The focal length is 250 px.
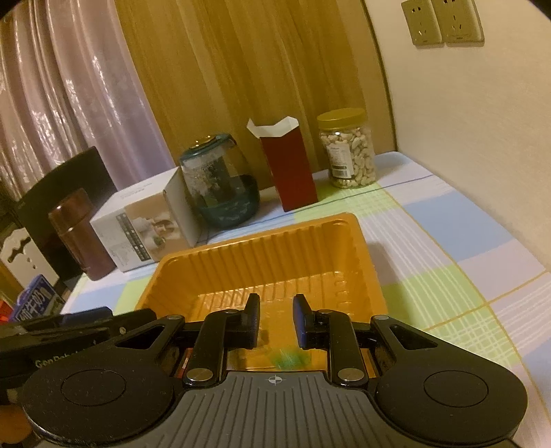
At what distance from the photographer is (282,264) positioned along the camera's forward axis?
12.56 inches

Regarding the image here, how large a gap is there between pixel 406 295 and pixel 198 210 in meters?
0.38

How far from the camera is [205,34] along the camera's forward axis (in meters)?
0.38

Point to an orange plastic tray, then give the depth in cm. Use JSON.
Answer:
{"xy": [365, 255], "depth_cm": 22.9}

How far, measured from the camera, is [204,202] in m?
0.45

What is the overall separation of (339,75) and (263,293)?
451 millimetres

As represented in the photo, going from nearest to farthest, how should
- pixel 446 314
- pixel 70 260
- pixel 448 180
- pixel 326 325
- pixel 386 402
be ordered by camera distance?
pixel 386 402
pixel 326 325
pixel 446 314
pixel 448 180
pixel 70 260

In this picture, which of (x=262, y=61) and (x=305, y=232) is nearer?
(x=305, y=232)

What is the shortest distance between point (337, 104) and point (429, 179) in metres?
0.24

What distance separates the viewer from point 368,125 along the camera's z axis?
16.18 inches

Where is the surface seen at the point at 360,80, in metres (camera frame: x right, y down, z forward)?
(0.181, -0.335, 0.454)

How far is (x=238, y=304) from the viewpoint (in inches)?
12.67

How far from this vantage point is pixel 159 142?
1270 mm

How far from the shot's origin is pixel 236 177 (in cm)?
44.1

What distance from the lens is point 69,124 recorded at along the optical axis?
104.6cm

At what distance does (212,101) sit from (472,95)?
0.46 m

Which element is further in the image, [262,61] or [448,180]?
[262,61]

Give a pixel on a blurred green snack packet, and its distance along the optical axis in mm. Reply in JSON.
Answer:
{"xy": [289, 358], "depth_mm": 232}

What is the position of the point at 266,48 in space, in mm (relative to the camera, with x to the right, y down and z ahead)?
(-17, -372, 408)
